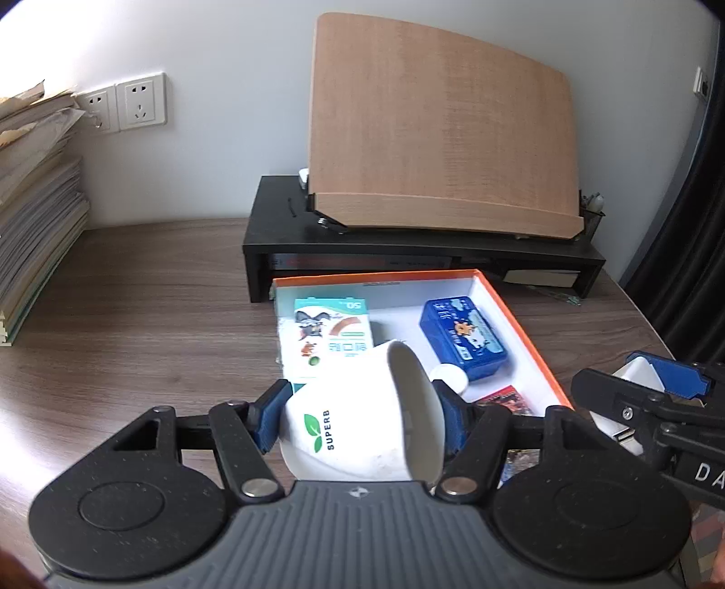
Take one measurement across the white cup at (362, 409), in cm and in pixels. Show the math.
True span ≈ 5.6 cm
Endpoints: (284, 408), (442, 412)
Span in pixels = sqrt((442 - 284)^2 + (412 - 408)^2) = 158 px
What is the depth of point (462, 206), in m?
0.360
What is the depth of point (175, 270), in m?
0.392
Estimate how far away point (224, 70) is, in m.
0.358
